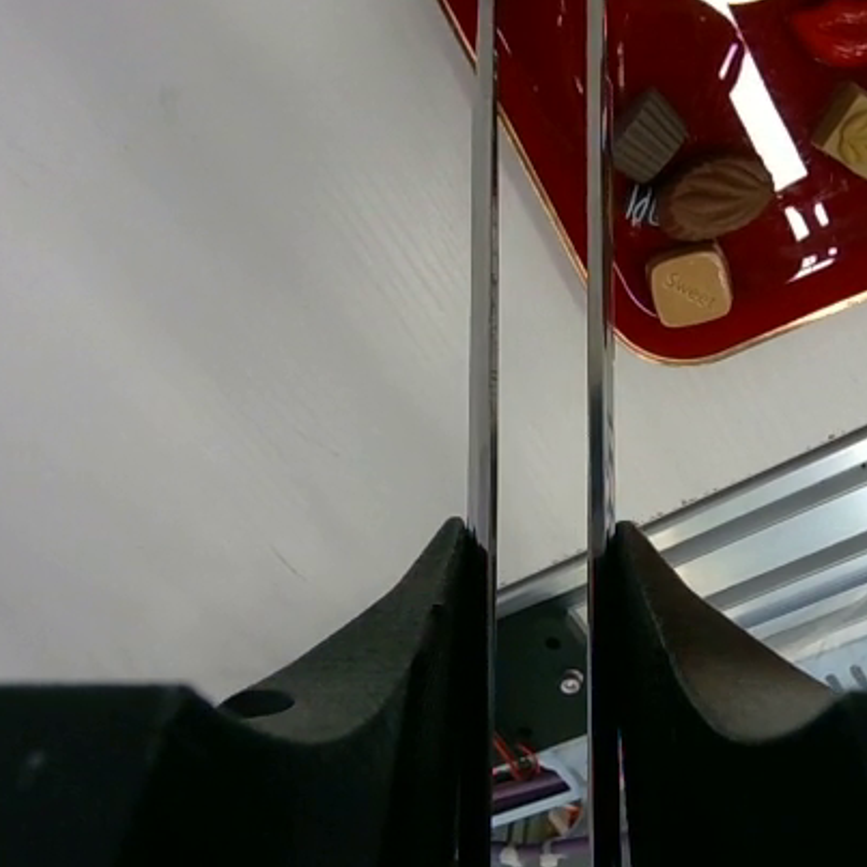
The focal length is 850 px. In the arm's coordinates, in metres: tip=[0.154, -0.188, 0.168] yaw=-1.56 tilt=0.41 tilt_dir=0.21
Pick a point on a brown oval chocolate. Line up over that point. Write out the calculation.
Brown oval chocolate: pixel (708, 201)
Going straight down, the gripper lands at: (582, 286)
Gap right in the picture ≈ 0.037 m
Gap up in the picture ≈ 0.035 m
Picture right, in the arm's axes = (cos(yaw), sin(yaw)) = (cos(-1.56), sin(-1.56)) = (0.011, -1.000)
Picture up, in the arm's axes = (-sin(yaw), cos(yaw)) = (1.000, 0.011)
Move = gap right * picture right + gap up * picture up = 0.037 * (0.011, -1.000) + 0.035 * (1.000, 0.011) = (0.035, -0.037) m
Target = tip + move = (0.154, -0.188) + (0.035, -0.037) = (0.189, -0.225) m
Length of the move = sqrt(0.035^2 + (-0.037)^2) = 0.051 m
Lined up to begin with (within 0.02 m)? 0.051 >= 0.02, so no
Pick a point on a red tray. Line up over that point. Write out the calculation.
Red tray: pixel (842, 237)
Going straight down, the gripper lands at: (582, 286)
Gap right in the picture ≈ 0.082 m
Gap up in the picture ≈ 0.020 m
Picture right, in the arm's axes = (cos(yaw), sin(yaw)) = (cos(-1.56), sin(-1.56)) = (0.011, -1.000)
Picture up, in the arm's axes = (-sin(yaw), cos(yaw)) = (1.000, 0.011)
Move = gap right * picture right + gap up * picture up = 0.082 * (0.011, -1.000) + 0.020 * (1.000, 0.011) = (0.021, -0.082) m
Target = tip + move = (0.154, -0.188) + (0.021, -0.082) = (0.175, -0.270) m
Length of the move = sqrt(0.021^2 + (-0.082)^2) = 0.085 m
Lined up to begin with (within 0.02 m)? 0.085 >= 0.02, so no
